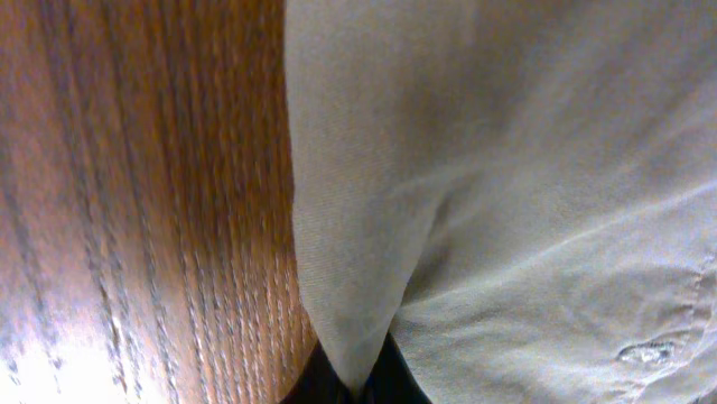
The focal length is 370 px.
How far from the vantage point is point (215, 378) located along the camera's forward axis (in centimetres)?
9.5

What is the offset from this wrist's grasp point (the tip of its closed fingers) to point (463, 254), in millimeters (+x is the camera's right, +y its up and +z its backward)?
(34, 17, -21)

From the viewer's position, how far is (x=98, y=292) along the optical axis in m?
0.07

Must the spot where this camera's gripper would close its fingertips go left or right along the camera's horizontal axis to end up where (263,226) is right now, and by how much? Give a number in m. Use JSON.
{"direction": "left", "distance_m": 0.022}

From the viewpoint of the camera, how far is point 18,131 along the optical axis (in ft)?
0.20

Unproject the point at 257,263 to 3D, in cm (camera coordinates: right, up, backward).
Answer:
(-2.6, -1.5, -9.1)

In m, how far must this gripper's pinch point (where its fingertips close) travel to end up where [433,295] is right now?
0.03

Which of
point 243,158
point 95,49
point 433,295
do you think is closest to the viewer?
point 95,49

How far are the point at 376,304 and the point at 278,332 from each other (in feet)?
0.10

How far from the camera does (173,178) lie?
2.91 inches

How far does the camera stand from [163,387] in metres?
0.09

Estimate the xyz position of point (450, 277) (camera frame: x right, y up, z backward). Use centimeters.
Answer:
(2.9, -2.4, -11.8)

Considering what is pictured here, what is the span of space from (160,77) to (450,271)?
0.09 meters

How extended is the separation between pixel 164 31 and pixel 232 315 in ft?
0.21

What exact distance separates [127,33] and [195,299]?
0.06 meters

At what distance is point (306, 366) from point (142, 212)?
4.5 cm

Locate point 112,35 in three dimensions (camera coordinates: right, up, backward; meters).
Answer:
(-0.042, 0.028, -0.061)

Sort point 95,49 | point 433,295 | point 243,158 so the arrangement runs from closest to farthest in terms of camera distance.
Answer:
point 95,49 < point 243,158 < point 433,295

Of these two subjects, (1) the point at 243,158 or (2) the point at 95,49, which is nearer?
(2) the point at 95,49

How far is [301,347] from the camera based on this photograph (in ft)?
0.34

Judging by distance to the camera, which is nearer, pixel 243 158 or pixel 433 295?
pixel 243 158

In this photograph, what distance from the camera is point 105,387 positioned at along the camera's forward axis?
80mm

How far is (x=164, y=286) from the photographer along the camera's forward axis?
81 millimetres

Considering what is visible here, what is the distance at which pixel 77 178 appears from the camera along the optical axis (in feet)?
0.21

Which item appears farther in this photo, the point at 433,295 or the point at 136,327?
the point at 433,295

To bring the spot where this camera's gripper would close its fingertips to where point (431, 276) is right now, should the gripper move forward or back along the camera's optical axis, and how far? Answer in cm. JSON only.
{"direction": "forward", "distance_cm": 2.0}
